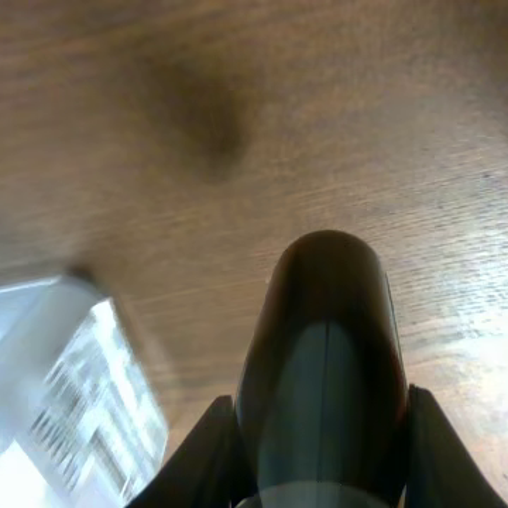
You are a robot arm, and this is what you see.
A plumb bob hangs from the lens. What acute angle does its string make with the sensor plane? 63 deg
